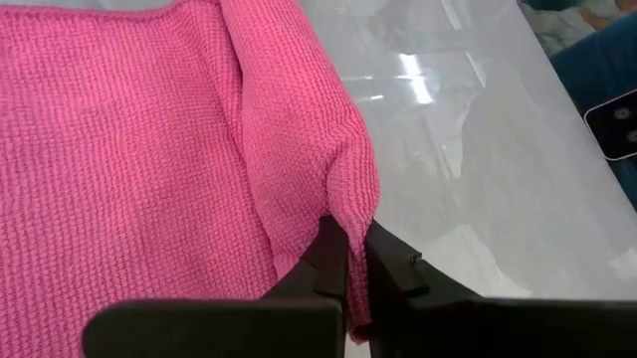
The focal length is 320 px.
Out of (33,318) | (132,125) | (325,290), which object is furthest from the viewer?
(132,125)

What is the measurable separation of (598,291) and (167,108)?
0.831ft

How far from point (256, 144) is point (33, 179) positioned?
0.231 ft

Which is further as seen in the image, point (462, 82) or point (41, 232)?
point (462, 82)

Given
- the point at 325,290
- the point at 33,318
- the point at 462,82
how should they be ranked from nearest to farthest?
the point at 325,290
the point at 33,318
the point at 462,82

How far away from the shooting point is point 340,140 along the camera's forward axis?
0.104 metres

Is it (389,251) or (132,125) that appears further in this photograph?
(132,125)

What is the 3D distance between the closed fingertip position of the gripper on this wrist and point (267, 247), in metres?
0.032

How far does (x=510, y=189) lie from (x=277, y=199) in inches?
6.04

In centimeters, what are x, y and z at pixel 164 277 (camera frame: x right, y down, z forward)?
(-5.0, 3.1, 10.3)

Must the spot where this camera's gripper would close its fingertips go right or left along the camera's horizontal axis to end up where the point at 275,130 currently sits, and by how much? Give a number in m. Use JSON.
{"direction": "left", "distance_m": 0.026}

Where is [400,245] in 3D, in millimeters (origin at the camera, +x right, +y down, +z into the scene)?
(20, 16, 82)

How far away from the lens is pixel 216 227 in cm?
11.6

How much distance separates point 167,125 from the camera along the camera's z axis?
12.2cm

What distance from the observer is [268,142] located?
11.4cm

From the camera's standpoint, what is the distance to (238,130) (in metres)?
0.129

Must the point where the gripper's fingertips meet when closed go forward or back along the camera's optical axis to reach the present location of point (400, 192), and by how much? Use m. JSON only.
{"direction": "forward", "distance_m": 0.052}

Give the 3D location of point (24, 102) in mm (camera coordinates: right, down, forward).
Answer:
(-101, -27, 108)

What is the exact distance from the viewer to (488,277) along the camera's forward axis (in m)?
0.164

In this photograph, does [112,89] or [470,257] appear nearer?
[112,89]

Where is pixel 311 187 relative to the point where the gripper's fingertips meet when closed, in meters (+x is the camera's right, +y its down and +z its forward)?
(-0.013, -0.017, -0.005)

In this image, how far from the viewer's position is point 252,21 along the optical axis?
122 millimetres

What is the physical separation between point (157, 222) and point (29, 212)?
36 millimetres

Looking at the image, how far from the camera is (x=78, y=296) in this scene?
0.308 ft

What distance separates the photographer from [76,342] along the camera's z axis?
9.1 cm

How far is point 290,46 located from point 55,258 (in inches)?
3.97

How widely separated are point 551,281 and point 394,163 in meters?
0.114
